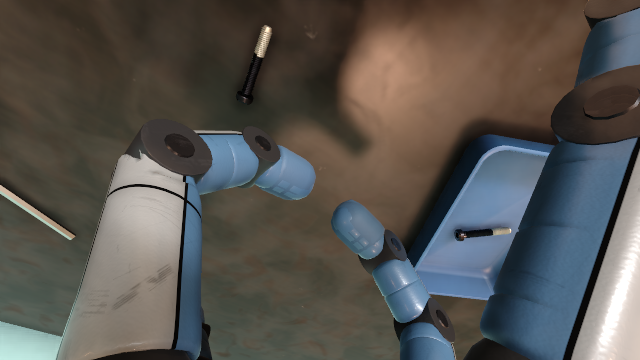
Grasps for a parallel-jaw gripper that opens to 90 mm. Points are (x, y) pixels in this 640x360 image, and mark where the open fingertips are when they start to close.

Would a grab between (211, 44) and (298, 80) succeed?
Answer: Yes

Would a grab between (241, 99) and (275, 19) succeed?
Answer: No

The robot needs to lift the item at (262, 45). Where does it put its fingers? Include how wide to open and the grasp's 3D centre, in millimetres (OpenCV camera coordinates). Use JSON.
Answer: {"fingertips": [[213, 48], [293, 89]], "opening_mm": 49, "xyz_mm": [-37, -64, 169]}

